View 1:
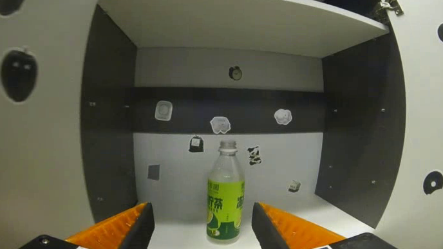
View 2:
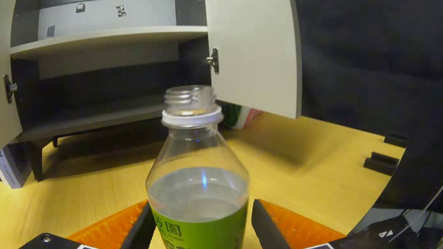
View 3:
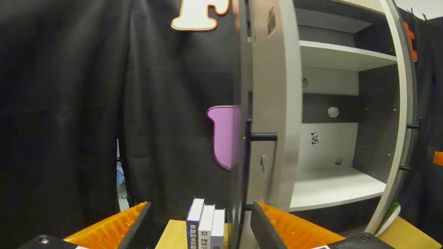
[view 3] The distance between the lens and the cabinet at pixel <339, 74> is 67.6cm.
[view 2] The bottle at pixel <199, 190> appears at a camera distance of 9.9cm.
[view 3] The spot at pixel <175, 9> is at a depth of 68.1cm.
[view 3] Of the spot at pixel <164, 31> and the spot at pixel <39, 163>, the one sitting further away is the spot at pixel <164, 31>.
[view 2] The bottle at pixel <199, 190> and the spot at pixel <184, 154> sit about 2.2cm from each other.
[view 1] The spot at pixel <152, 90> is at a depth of 44.0cm.
